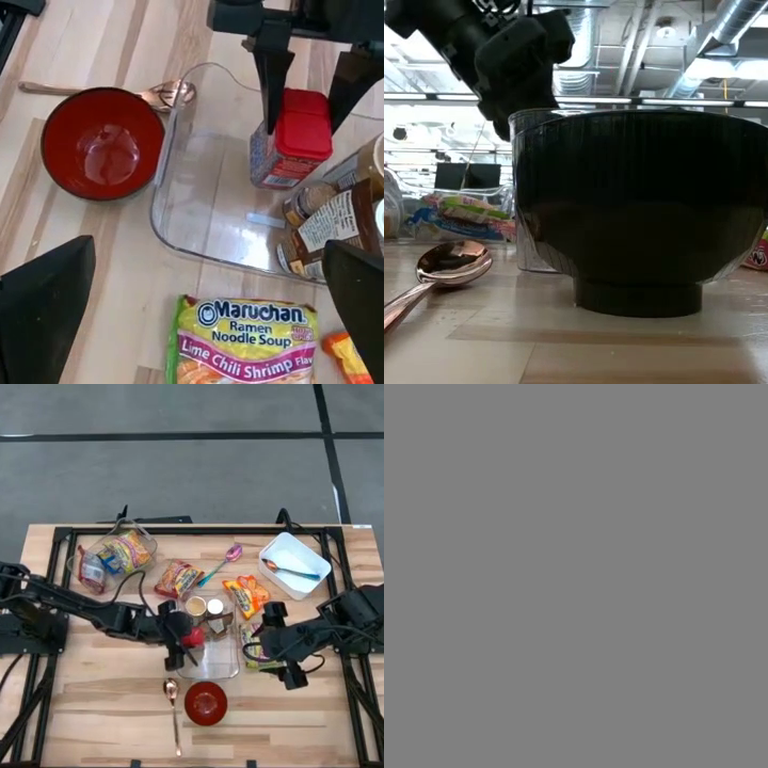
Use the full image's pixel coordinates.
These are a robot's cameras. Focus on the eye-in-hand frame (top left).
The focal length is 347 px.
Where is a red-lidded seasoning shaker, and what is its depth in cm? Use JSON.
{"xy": [291, 140], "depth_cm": 28.1}
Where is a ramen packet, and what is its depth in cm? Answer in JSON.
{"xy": [243, 342], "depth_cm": 30.7}
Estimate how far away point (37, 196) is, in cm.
36.9
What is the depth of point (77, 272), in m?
0.09
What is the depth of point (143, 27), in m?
0.44
